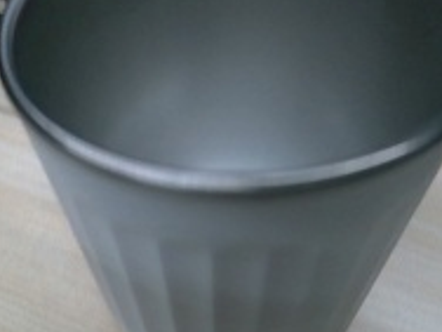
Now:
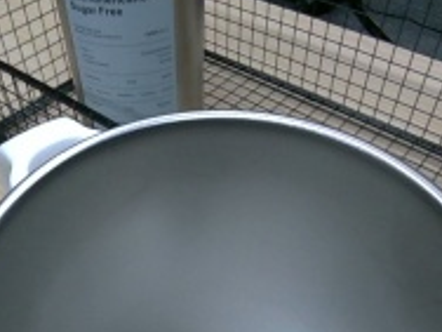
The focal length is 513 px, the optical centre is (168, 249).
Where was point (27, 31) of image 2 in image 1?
out of view
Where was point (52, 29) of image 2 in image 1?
out of view
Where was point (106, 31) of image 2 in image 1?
out of view
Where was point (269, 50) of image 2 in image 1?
out of view
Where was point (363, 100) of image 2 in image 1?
out of view
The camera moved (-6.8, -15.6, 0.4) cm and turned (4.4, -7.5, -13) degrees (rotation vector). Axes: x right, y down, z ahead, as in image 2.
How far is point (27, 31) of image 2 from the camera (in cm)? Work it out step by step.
Match in image 1: out of view, so can't triangulate
Depth by eye ≈ 50.6 cm
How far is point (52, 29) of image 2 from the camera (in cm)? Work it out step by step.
Match in image 1: out of view, so can't triangulate
Depth by eye ≈ 50.6 cm
